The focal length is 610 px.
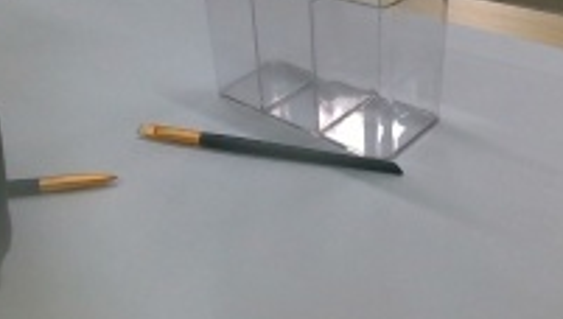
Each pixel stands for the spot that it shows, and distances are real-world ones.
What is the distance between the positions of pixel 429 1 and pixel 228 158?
5.13 inches

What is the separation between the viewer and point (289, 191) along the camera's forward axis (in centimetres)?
30.1

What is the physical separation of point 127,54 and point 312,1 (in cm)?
20.7

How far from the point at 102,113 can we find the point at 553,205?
0.838ft

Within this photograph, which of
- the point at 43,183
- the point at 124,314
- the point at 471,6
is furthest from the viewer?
the point at 471,6

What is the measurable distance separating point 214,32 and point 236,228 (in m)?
0.132

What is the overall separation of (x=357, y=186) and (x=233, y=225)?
6.4 cm

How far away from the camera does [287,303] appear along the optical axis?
24.5cm

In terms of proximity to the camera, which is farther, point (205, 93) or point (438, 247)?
point (205, 93)

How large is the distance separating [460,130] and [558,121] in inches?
2.06

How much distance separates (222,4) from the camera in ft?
1.108

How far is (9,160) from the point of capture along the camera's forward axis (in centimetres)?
33.7

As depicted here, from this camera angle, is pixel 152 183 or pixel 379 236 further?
pixel 152 183

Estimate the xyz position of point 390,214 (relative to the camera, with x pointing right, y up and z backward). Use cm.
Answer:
(4.9, -2.4, -28.5)

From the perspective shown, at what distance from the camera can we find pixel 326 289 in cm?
25.0

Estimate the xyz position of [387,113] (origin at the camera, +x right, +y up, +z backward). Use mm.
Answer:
(51, 23, -299)

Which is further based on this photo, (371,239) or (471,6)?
(471,6)

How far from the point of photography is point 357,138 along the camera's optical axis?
31.6cm

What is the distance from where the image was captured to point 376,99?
29.2 centimetres

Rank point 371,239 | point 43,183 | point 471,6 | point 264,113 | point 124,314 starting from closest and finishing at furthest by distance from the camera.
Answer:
point 124,314
point 371,239
point 43,183
point 264,113
point 471,6

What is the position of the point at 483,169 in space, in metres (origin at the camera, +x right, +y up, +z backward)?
(0.098, -0.004, -0.308)

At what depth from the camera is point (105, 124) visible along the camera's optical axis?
1.196 feet

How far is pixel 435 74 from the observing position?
319 mm
